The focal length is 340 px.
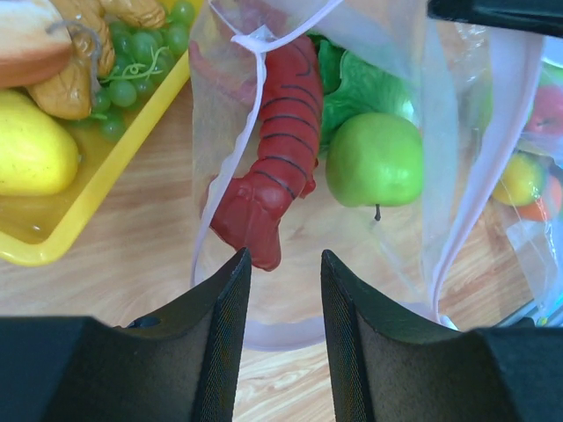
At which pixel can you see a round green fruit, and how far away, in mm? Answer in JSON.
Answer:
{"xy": [376, 158], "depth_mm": 236}

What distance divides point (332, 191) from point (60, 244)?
184 mm

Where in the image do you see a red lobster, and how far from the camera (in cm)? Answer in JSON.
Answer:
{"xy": [274, 154], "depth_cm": 17.7}

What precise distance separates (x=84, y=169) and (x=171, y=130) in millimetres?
77

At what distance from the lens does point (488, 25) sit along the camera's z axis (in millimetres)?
99

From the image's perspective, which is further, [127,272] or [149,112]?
[127,272]

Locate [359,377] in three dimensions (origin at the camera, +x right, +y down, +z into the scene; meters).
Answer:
(0.016, 0.037, 0.077)

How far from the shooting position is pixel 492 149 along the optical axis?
0.391ft

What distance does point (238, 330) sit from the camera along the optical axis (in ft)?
0.359

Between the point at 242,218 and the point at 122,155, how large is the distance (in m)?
0.100

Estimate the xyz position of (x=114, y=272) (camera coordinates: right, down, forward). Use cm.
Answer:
(-12.9, 4.5, 25.6)

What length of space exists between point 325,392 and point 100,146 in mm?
296

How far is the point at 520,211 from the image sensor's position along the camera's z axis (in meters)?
0.495

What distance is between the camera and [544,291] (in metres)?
0.468

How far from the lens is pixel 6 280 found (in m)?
0.223

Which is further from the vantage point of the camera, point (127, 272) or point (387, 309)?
point (127, 272)

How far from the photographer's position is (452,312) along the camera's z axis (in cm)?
44.3

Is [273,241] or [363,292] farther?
[273,241]

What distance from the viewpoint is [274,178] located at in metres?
0.173
